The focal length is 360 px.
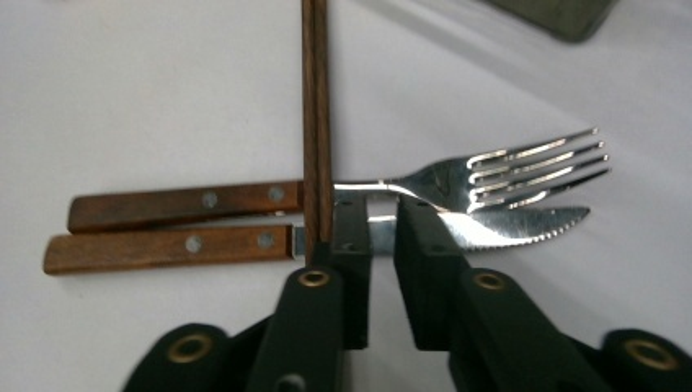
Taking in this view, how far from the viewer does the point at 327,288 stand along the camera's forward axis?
0.07 meters

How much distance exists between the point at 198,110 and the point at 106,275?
8.0cm

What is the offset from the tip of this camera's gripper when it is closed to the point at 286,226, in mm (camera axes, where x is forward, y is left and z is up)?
(20, 31, -5)

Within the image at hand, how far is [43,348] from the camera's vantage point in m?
0.13

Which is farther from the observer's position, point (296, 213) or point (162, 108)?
point (162, 108)

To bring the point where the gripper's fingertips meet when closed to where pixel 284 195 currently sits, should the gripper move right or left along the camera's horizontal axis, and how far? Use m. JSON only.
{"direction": "left", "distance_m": 0.032}

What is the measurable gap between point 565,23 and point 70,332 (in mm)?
236

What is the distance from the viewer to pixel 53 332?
0.14m

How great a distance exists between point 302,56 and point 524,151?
0.10 metres

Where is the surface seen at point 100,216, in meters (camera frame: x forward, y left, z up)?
(0.140, 0.097, -0.008)

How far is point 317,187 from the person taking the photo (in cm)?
14.1

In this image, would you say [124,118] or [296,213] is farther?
[124,118]

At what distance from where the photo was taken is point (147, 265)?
0.13 meters

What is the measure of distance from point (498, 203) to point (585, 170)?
0.04 m

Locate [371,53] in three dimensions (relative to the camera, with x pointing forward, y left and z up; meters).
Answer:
(0.164, -0.012, 0.066)

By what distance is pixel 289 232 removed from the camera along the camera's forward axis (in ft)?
0.44

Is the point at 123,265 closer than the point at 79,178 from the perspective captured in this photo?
Yes

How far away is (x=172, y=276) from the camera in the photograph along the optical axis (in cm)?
14.0

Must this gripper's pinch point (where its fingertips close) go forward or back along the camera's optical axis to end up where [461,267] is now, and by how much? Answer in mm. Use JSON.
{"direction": "back", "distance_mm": 40}

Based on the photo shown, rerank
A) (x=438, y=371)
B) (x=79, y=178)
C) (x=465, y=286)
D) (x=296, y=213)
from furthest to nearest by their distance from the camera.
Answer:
(x=79, y=178)
(x=296, y=213)
(x=438, y=371)
(x=465, y=286)

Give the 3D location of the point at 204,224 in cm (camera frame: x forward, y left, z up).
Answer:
(14.1, 5.6, -1.1)

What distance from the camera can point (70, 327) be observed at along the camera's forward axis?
0.446ft

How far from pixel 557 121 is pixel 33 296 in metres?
0.22

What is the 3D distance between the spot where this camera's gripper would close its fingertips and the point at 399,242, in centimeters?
1.5

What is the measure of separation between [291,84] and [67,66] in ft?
0.40

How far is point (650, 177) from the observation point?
0.13m

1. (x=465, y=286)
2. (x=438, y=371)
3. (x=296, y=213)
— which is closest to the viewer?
(x=465, y=286)
